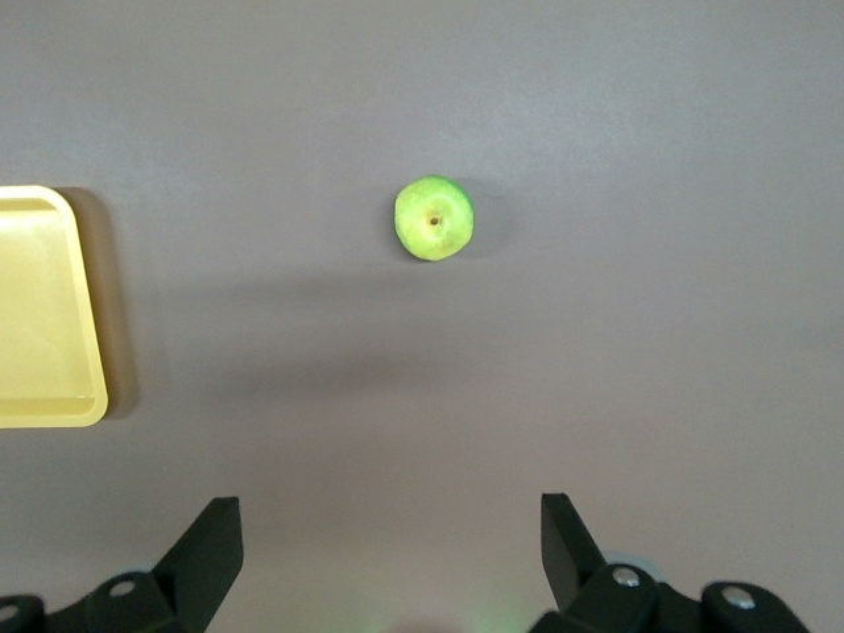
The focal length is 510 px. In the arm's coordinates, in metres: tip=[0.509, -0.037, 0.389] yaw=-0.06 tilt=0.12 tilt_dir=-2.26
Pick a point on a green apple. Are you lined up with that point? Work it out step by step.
Green apple: pixel (435, 216)
Going straight down, the gripper lands at: (437, 296)
Gap right in the image ≈ 0.001 m
Gap up in the image ≈ 0.084 m
Image right, in the arm's axes = (cos(yaw), sin(yaw)) = (cos(-0.06), sin(-0.06)) = (0.998, -0.060)
Image up, in the arm's axes = (-sin(yaw), cos(yaw)) = (0.060, 0.998)
Move = gap right × image right + gap up × image up = 0.001 × (0.998, -0.060) + 0.084 × (0.060, 0.998) = (0.006, 0.084) m
New position = tip + move = (0.509, -0.037) + (0.006, 0.084) = (0.515, 0.047) m
Length of the move = √(0.006² + 0.084²) = 0.084 m
Lined up (within 0.02 m)? 0.084 ≥ 0.02, so no
